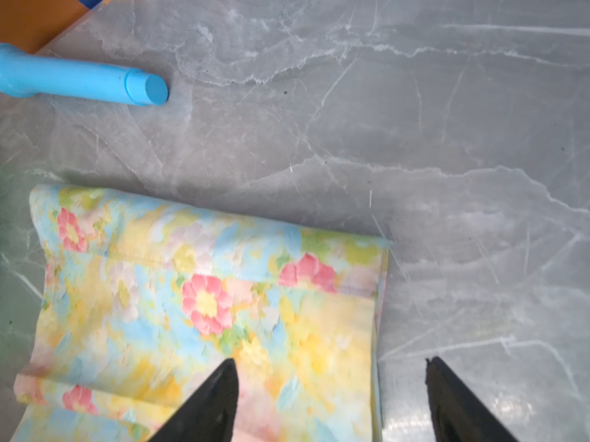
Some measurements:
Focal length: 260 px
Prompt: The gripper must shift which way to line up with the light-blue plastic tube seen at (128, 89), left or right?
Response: left

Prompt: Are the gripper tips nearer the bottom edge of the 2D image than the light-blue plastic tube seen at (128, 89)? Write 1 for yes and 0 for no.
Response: 1

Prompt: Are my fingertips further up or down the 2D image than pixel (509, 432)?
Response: up

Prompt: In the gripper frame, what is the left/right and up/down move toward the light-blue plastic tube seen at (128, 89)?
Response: 7.1 in left / 3.3 in up

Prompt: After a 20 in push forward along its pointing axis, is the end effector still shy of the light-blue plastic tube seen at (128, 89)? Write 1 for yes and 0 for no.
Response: 0

